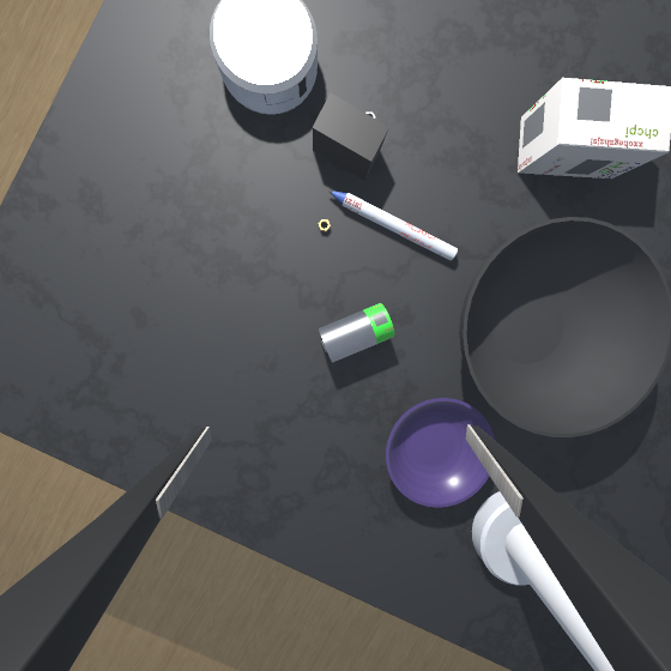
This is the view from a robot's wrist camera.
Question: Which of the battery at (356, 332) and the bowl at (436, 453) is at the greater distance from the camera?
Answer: The bowl is further.

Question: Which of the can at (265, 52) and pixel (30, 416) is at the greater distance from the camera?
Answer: Pixel (30, 416) is further.

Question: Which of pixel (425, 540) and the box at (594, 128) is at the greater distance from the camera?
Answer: Pixel (425, 540) is further.

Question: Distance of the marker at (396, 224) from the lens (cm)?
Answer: About 29.2 cm from the camera.

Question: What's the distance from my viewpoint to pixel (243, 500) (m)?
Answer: About 0.312 m.

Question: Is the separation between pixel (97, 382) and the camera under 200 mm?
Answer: No.

